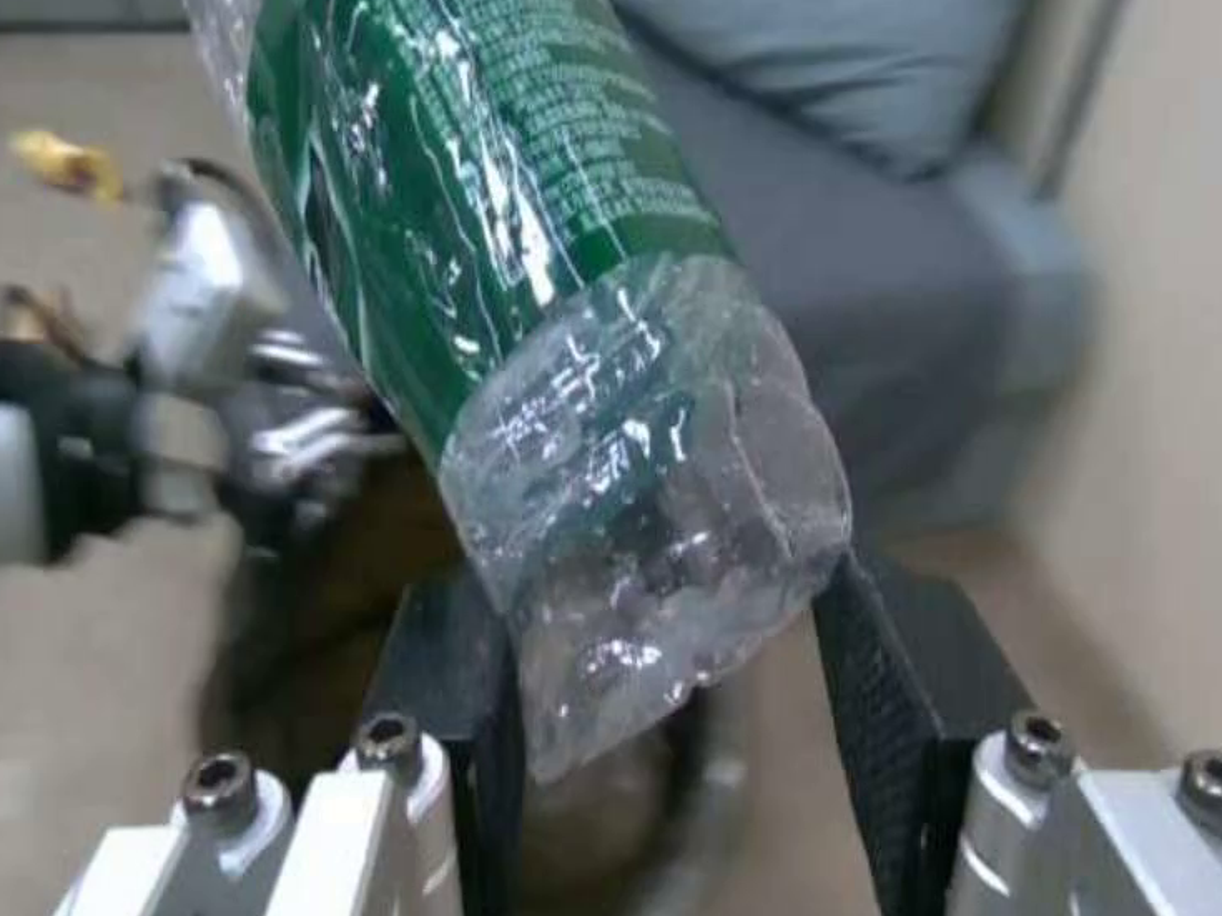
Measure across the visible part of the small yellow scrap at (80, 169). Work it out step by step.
Physical size ~ 21.2 cm
Opposite edges: (9, 146), (124, 183)
Size in pixels = sqrt((124 - 9)**2 + (183 - 146)**2) = 121 px
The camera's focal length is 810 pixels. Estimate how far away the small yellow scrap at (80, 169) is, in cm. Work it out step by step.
Distance from the camera = focal length * physical size / size in pixels = 810 * 21.2 / 121 = 141.9 cm
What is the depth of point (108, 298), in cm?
116.4
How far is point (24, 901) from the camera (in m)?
0.664
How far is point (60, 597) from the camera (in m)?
0.843
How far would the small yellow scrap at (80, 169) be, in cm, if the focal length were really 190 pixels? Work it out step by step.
Distance from the camera = focal length * physical size / size in pixels = 190 * 21.2 / 121 = 33.3 cm
